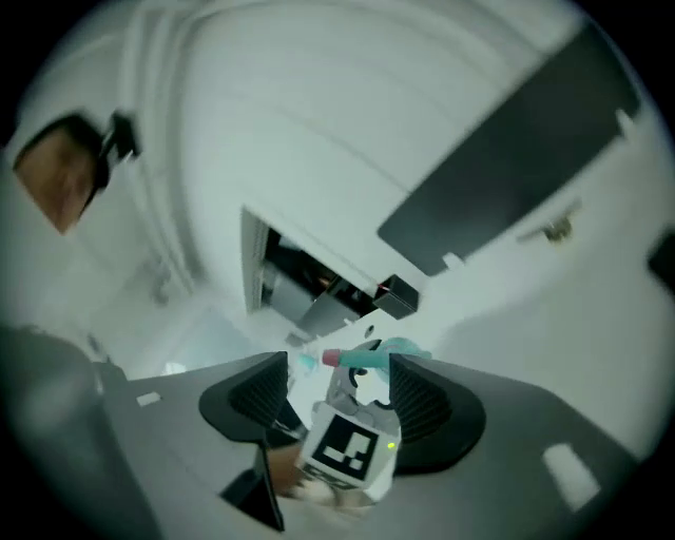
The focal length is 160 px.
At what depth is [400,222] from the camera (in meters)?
0.367

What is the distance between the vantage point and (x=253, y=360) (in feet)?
0.271

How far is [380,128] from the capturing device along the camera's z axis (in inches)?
16.34

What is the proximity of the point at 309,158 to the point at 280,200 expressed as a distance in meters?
0.279

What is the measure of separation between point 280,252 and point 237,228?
541 mm

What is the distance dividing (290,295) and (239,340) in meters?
1.129

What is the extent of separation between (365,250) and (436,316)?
466 mm

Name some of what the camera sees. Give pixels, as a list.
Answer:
- bottle (365, 359)

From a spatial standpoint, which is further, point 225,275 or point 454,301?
point 225,275

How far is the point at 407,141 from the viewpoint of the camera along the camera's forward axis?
413mm

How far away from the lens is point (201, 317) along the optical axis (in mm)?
1906

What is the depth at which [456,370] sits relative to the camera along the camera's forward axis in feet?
0.210

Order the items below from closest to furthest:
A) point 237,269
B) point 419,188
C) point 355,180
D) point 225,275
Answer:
point 419,188 < point 355,180 < point 237,269 < point 225,275

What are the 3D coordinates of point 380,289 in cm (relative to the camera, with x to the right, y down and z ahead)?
(14.0, 6.4, 52.3)

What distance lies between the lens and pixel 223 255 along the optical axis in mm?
1396

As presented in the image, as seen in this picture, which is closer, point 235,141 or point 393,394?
point 393,394

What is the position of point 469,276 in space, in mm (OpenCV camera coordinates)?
(322, 16, 325)

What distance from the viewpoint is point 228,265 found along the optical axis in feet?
4.828
